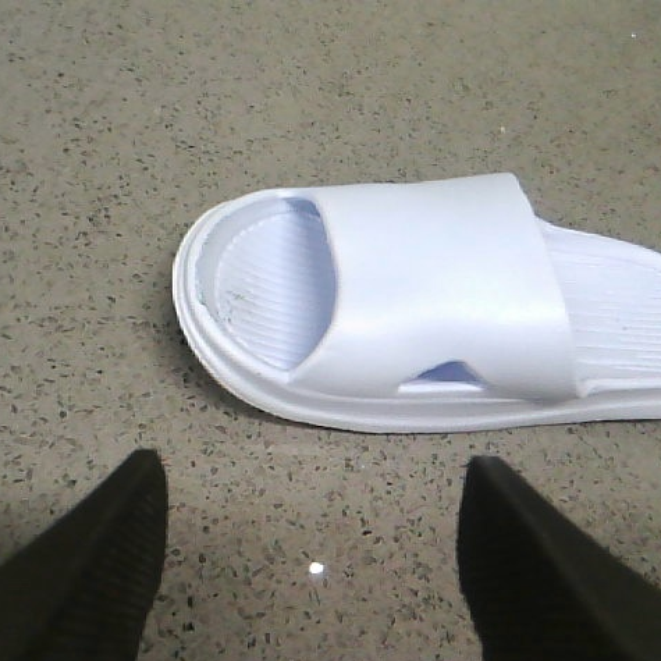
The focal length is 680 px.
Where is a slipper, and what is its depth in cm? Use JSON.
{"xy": [377, 306], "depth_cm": 21.5}
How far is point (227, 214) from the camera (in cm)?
23.4
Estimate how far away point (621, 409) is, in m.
0.27
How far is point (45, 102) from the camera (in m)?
0.28
